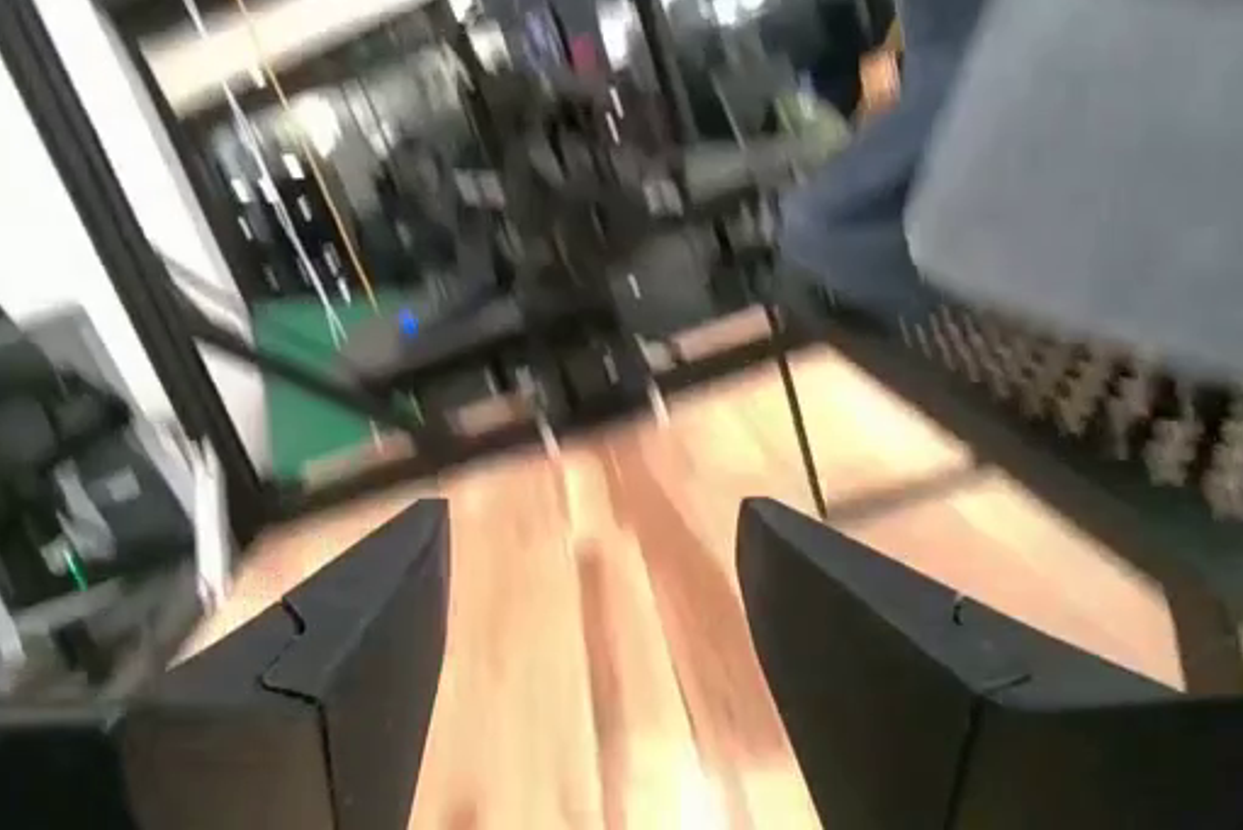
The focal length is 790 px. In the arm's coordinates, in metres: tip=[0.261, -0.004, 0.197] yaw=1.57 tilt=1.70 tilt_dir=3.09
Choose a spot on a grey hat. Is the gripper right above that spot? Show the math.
Grey hat: at (1103, 217)
Going straight down, the gripper lands: below the image
Gap right in the image ~ 0.125 m
Gap up in the image ~ 0.078 m
Image right, in the arm's axes = (cos(yaw), sin(yaw)) = (cos(1.57), sin(1.57)) = (0.001, 1.000)
Image up, in the arm's axes = (-sin(yaw), cos(yaw)) = (-1.000, 0.001)
Move = gap right * image right + gap up * image up = 0.125 * (0.001, 1.000) + 0.078 * (-1.000, 0.001) = (-0.078, 0.125) m
Target = tip + move = (0.261, -0.004) + (-0.078, 0.125) = (0.183, 0.121) m
Distance to move = sqrt((-0.078)**2 + 0.125**2) = 0.147 m
Lined up (within 0.02 m)? 0.147 >= 0.02, so no
